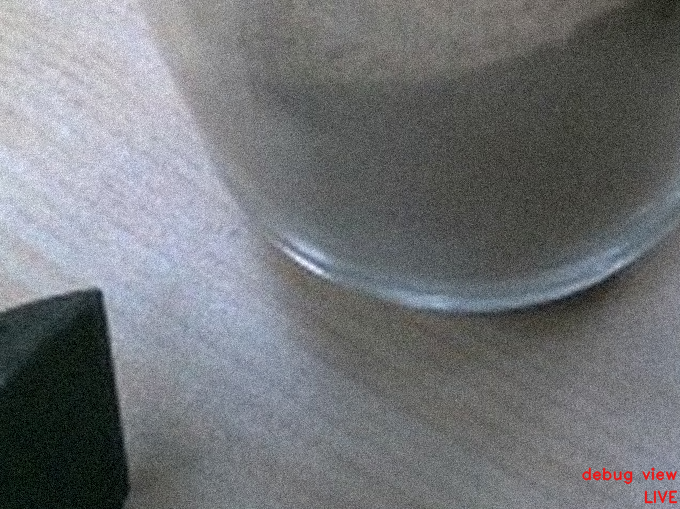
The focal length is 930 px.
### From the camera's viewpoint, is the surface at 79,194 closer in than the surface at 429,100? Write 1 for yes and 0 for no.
0

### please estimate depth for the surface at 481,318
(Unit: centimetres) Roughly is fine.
about 9 cm

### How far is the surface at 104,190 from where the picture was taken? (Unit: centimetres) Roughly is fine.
about 10 cm

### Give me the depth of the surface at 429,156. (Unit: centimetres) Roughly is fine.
about 7 cm

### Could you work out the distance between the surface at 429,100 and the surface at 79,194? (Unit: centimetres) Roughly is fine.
about 5 cm

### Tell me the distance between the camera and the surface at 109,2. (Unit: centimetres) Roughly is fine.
about 12 cm

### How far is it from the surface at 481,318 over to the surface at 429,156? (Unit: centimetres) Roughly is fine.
about 3 cm

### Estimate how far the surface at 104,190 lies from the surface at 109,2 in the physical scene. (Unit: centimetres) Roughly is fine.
about 3 cm

